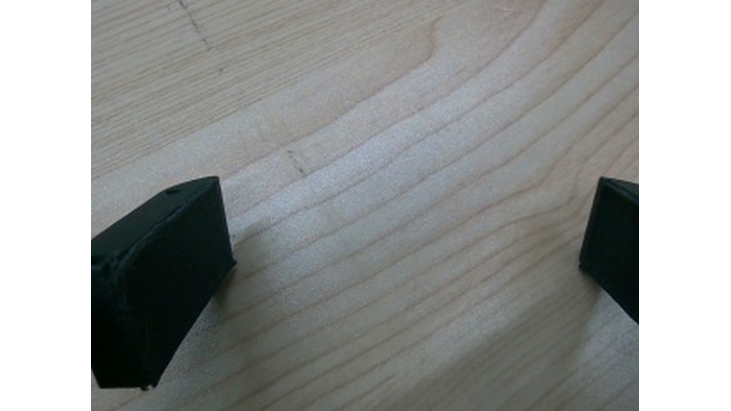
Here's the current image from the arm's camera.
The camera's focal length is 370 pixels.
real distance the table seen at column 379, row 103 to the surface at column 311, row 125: 23 mm
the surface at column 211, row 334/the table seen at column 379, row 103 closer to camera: the surface at column 211, row 334
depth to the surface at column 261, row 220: 107 mm
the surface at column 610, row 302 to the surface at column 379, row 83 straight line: 95 mm
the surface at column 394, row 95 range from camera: 123 mm
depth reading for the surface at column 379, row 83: 125 mm
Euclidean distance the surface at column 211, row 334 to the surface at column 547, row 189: 102 mm
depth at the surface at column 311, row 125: 119 mm
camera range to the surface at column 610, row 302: 96 mm
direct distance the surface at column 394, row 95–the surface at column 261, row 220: 59 mm
